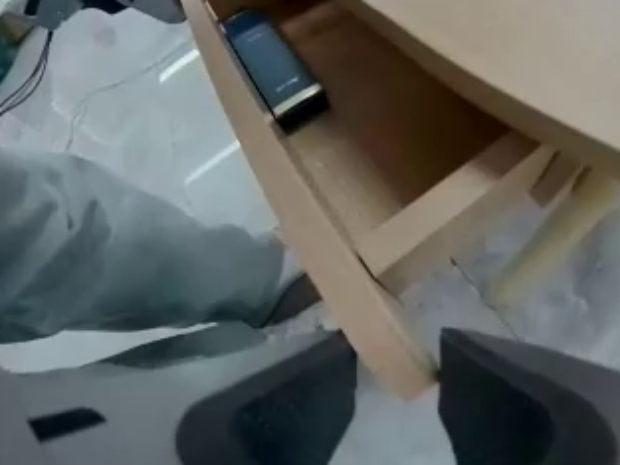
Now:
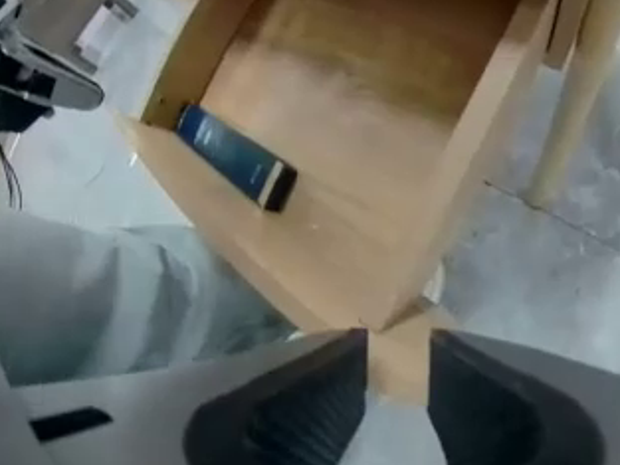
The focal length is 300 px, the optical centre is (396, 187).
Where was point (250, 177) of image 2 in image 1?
moved
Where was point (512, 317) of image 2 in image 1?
[420, 400]
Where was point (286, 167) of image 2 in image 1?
moved
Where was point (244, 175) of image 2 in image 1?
moved
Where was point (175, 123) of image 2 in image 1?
moved
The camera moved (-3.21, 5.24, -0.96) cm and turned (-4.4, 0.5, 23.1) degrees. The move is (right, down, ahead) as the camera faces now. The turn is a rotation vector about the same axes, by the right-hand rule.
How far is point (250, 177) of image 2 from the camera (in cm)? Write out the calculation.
Match in image 1: it moved, so can't triangulate
Depth ≈ 24.9 cm
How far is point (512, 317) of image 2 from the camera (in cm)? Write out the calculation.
Match in image 1: (420, 400)
Lens distortion: too large to triangulate
Depth ≈ 45.6 cm
